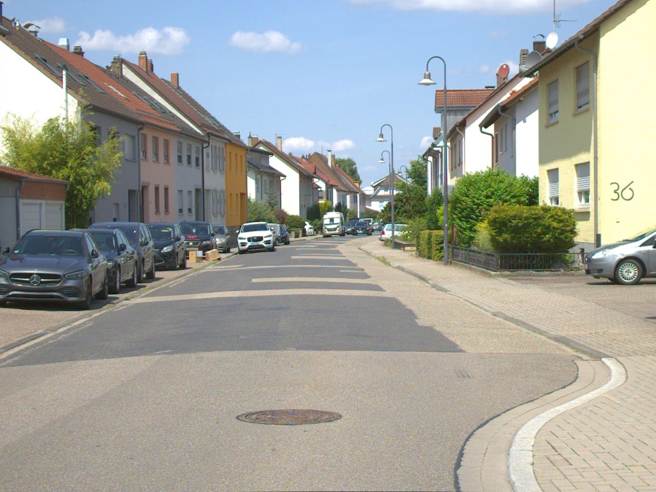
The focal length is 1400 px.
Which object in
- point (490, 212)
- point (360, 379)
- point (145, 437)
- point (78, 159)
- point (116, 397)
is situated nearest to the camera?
point (145, 437)

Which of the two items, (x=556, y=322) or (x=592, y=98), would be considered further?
(x=592, y=98)

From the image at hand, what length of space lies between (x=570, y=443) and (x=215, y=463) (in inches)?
96.5

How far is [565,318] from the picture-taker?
23.0m

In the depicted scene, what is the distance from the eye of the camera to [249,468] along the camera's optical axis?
8930 millimetres

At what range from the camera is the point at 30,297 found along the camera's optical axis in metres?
26.0

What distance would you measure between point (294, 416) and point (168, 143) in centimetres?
6518

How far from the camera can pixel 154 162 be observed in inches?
2767

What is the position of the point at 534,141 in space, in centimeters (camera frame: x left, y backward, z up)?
(-790, -5365, 396)

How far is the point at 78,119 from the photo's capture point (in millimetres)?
57428

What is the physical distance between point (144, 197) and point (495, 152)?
17920mm

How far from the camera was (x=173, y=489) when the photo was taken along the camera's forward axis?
27.0 feet

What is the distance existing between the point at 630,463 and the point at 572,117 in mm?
35794

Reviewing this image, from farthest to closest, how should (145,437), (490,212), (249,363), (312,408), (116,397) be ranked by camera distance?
(490,212) > (249,363) > (116,397) > (312,408) > (145,437)

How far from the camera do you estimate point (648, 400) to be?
473 inches

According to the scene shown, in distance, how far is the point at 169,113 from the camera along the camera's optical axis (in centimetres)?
7956

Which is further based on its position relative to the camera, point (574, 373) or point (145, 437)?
point (574, 373)

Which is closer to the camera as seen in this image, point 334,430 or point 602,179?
point 334,430

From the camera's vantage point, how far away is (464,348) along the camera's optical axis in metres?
16.7

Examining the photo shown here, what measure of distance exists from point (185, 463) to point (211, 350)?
7.54 meters

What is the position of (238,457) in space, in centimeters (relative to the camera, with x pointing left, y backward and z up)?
(59, -923, -138)

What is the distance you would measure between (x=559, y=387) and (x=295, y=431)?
11.6 feet

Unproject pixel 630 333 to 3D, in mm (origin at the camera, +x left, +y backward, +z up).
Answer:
(-4182, -19362, -1195)
